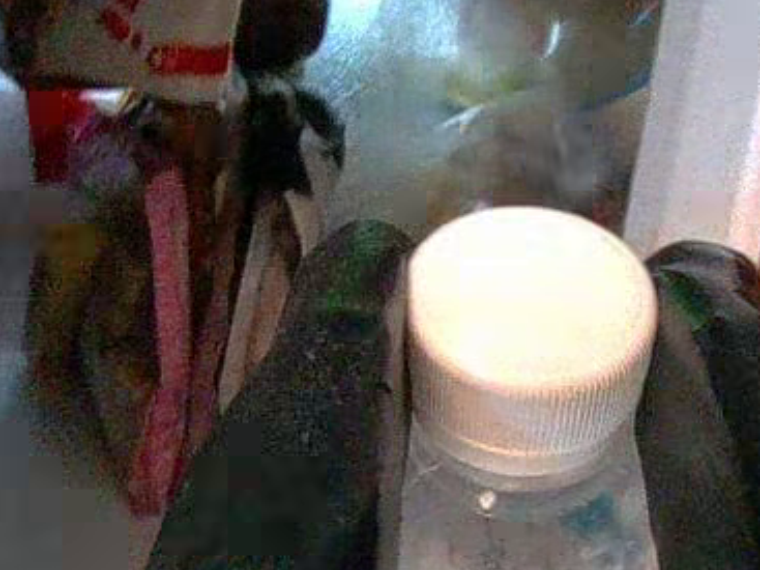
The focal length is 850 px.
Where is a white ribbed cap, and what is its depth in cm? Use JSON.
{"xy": [531, 301], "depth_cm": 8.7}
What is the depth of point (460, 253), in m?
0.09
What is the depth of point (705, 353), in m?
0.08
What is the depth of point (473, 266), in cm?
9.1
